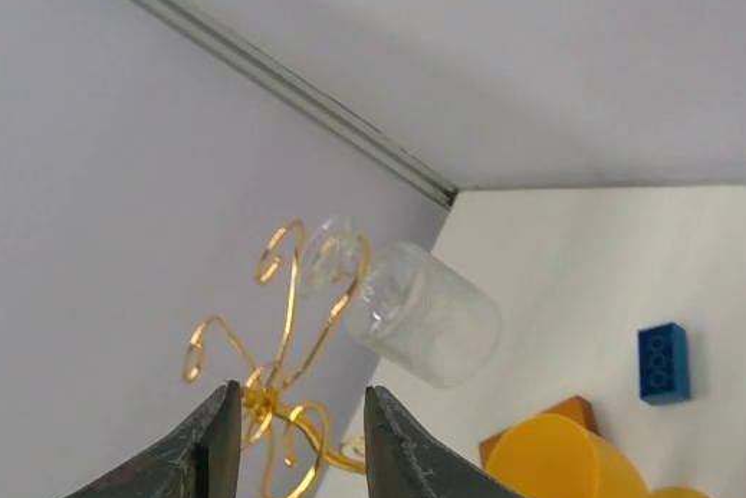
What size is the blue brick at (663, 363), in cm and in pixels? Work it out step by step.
True span ≈ 6.7 cm
Edges: (661, 326), (666, 404)
Span in the image = √((666 − 661)² + (404 − 326)²) = 78 px
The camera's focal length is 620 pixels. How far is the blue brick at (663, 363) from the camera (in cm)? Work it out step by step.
Depth = focal length × true span ÷ span in the image = 620 × 6.7 ÷ 78 = 53.3 cm
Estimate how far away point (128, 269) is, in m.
0.779
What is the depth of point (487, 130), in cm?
70.6
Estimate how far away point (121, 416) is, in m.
0.806
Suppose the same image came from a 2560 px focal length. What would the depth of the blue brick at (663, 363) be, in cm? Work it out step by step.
Depth = focal length × true span ÷ span in the image = 2560 × 6.7 ÷ 78 = 219.9 cm
